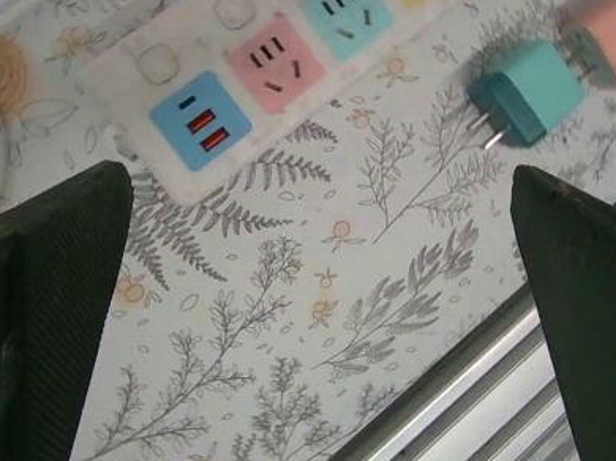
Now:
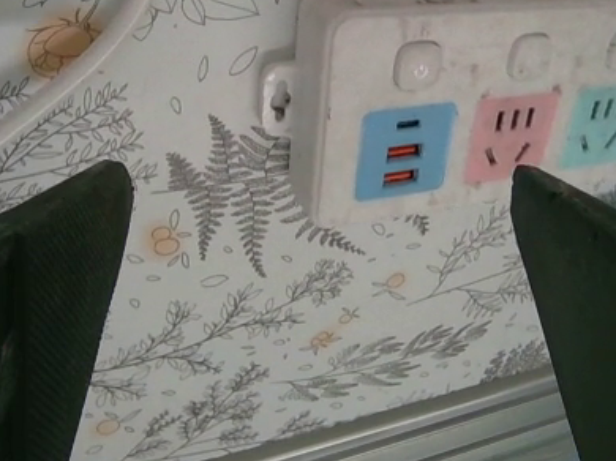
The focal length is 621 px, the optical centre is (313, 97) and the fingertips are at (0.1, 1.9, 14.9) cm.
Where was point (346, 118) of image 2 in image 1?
[137, 124]
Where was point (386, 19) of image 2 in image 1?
[111, 53]
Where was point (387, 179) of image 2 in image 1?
[206, 146]
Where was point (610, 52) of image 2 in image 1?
out of view
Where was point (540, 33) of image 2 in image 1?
out of view
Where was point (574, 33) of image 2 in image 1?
out of view
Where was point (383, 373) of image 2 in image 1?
[409, 316]
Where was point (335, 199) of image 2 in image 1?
[178, 180]
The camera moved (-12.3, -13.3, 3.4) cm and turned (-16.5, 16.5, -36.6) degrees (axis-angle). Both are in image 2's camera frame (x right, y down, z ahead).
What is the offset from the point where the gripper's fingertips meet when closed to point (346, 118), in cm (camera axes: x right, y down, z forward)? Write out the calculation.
Match in image 1: (137, 124)
Lens distortion: small
With the camera's turn undone = (137, 124) rotated by (16.5, -16.5, 36.6) degrees = (0, -254)
Disparity in y = -254 - 118 = -372 px
Pixels from centre = -254 - 97 = -351 px
Depth = (focal length × move down - pixels from centre × move ahead) / disparity = (621 × (-13.3) - (-351) × 3.4) / (-372) = (-8259.3 - (-1193.4)) / (-372) = -7065.9 / (-372) = 19.0 cm
Right of the camera = (x - centre x) × depth / focal length = (346 - 313) × 19.0 / 621 = 1.0 cm
Down from the camera = (y - centre y) × depth / focal length = (118 - 97) × 19.0 / 621 = 0.6 cm
Offset = (right, down, depth) - fingertips = (1.0, 0.6, 19.0) - (0.1, 1.9, 14.9) = (0.9, -1.3, 4.1) cm
Between the fingers? no
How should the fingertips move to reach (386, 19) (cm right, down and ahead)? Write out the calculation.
Match in image 1: (111, 53)
Lens distortion: small
With the camera's turn undone = (111, 53) rotated by (16.5, -16.5, 36.6) degrees = (17, -355)
Disparity in y = -355 - 19 = -374 px
Pixels from centre = -355 - 97 = -452 px
Depth = (focal length × move down - pixels from centre × move ahead) / disparity = (621 × (-13.3) - (-452) × 3.4) / (-374) = (-8259.3 - (-1536.8)) / (-374) = -6722.5 / (-374) = 18.0 cm
Right of the camera = (x - centre x) × depth / focal length = (386 - 313) × 18.0 / 621 = 2.1 cm
Down from the camera = (y - centre y) × depth / focal length = (19 - 97) × 18.0 / 621 = -2.3 cm
Offset = (right, down, depth) - fingertips = (2.1, -2.3, 18.0) - (0.1, 1.9, 14.9) = (2.0, -4.2, 3.1) cm
Between the fingers? no
